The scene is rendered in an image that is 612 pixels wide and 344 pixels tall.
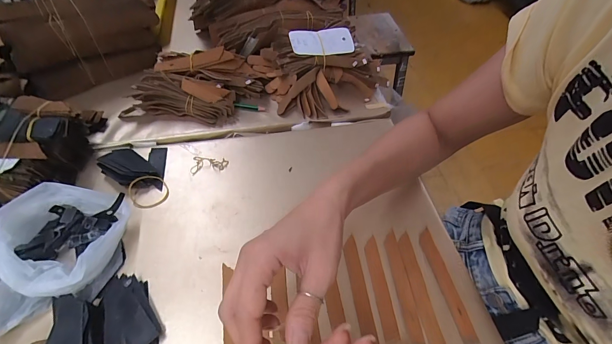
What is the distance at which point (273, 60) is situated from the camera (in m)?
0.528

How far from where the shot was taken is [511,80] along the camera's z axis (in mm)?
263

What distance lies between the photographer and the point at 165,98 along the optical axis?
47.1 cm

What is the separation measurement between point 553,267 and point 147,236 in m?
0.405

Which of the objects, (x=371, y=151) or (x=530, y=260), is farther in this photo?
(x=371, y=151)

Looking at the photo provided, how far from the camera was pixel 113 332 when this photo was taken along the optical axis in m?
0.295

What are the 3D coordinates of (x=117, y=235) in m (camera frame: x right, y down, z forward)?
(-0.209, 0.070, 0.342)

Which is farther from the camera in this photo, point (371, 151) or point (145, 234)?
point (145, 234)

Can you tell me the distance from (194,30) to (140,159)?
351mm

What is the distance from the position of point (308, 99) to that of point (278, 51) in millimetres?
96

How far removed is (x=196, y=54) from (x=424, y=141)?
36.7cm

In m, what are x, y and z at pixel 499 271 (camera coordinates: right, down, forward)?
(0.236, 0.122, 0.379)

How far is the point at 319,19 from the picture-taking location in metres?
0.596

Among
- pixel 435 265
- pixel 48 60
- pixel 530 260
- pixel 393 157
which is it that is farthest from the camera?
pixel 48 60

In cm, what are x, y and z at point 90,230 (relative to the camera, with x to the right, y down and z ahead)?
(-24.5, 6.6, 35.2)

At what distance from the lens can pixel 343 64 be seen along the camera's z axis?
1.686 ft

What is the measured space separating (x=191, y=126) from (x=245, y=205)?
167 mm

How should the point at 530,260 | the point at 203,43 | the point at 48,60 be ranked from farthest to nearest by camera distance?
the point at 203,43
the point at 48,60
the point at 530,260

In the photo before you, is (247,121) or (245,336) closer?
(245,336)

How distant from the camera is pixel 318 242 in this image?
23.0cm

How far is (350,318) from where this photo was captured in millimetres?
328

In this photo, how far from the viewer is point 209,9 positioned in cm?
55.3

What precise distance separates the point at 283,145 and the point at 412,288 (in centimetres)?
26.2
